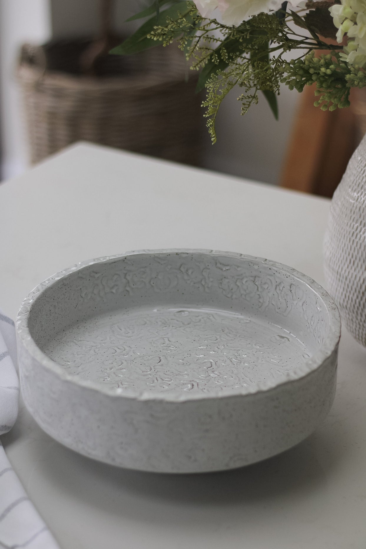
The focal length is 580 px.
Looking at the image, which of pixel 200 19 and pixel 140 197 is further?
pixel 140 197

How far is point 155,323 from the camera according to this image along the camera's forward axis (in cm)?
49

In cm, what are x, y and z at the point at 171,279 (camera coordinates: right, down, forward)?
(-1, 0, 50)

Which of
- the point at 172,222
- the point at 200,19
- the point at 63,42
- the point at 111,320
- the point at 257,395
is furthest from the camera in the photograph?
the point at 63,42

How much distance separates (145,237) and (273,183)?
165 centimetres

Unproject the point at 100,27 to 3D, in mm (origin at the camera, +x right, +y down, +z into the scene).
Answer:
(-313, -936, 2215)

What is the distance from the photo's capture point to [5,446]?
1.34 feet

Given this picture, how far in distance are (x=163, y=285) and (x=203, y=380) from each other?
0.11m

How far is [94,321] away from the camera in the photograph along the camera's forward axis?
486mm

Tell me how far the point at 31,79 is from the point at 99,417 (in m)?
1.56

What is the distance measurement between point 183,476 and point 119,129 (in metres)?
1.48

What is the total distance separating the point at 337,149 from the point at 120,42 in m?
0.98

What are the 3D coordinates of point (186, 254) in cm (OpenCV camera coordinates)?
(0, -2, 49)

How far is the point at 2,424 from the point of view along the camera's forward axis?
0.41 metres

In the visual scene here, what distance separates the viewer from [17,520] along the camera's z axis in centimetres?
34

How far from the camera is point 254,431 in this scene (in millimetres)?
319

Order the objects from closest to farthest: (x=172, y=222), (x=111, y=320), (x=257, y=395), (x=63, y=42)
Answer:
(x=257, y=395) → (x=111, y=320) → (x=172, y=222) → (x=63, y=42)

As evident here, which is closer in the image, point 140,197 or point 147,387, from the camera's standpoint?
point 147,387

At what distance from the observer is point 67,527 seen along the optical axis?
13.7 inches

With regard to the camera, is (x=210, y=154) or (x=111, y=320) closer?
(x=111, y=320)

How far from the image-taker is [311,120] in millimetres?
1446

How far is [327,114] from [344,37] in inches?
37.0

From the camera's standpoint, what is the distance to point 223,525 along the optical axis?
0.35 m
